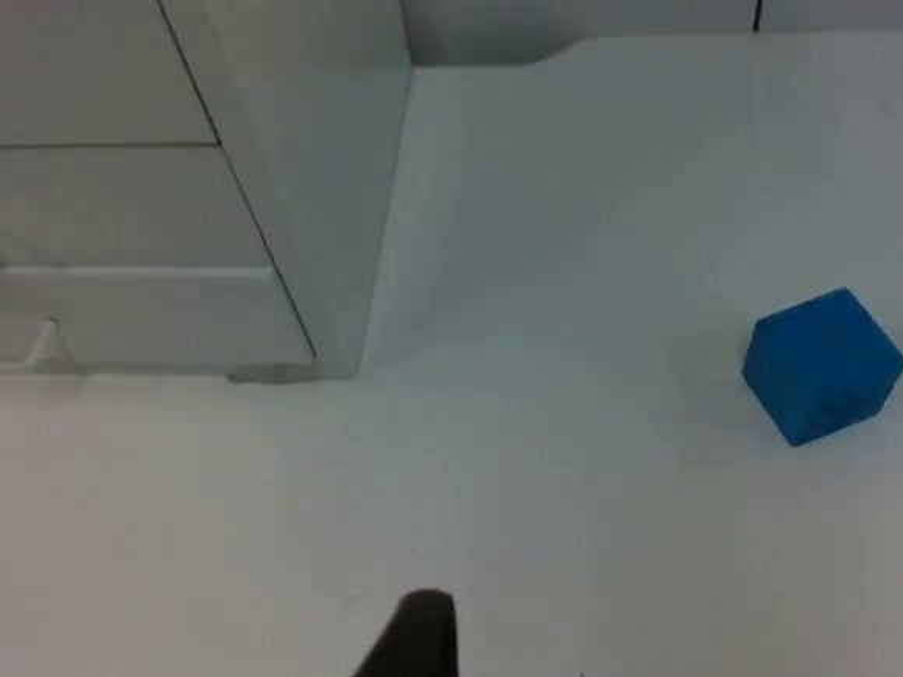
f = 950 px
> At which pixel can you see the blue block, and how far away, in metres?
824,366, 0.442 m
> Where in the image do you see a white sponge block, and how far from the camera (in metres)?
The camera can't see the white sponge block from here.
